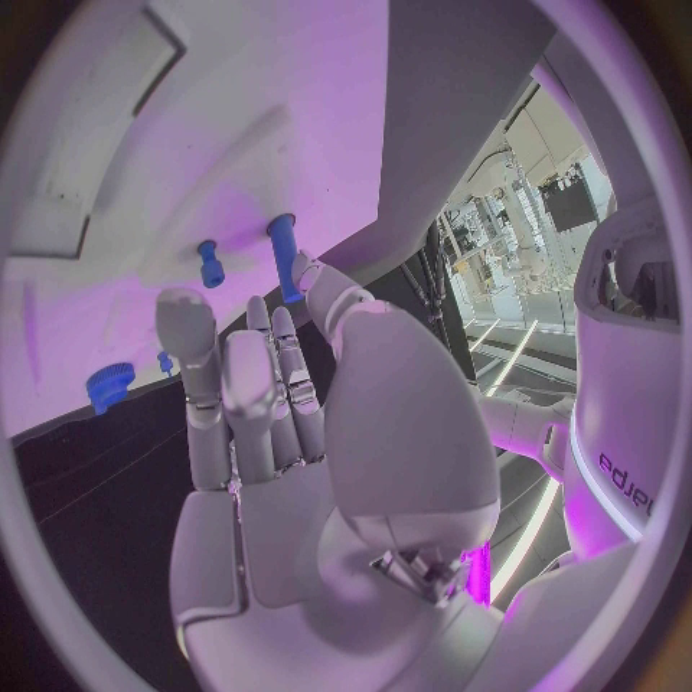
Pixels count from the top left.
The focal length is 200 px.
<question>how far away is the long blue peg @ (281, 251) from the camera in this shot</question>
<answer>The depth is 4.4 in.</answer>
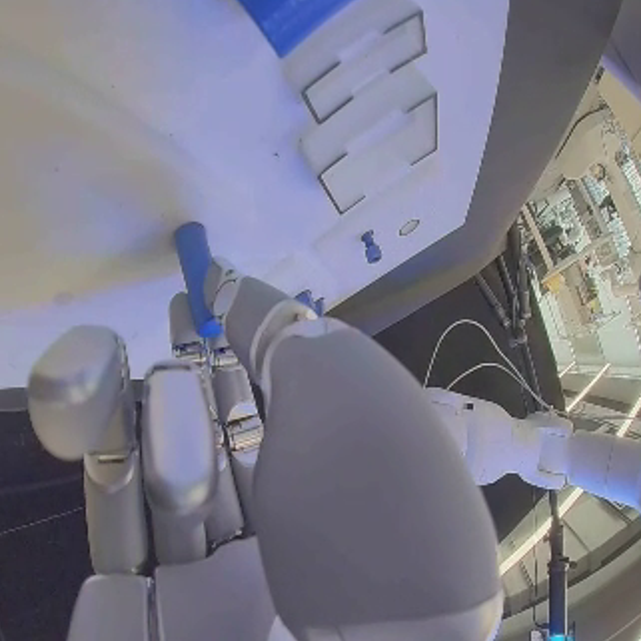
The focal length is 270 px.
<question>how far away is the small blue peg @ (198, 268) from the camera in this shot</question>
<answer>The depth is 4.6 in.</answer>
